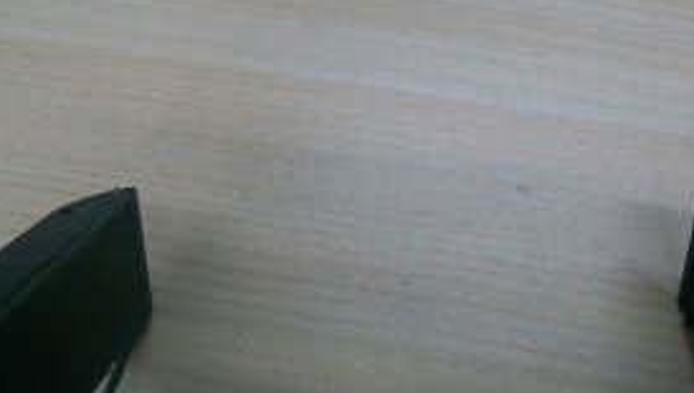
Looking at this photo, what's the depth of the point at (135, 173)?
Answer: Somewhere near 0.122 meters.
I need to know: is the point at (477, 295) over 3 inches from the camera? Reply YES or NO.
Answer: YES.
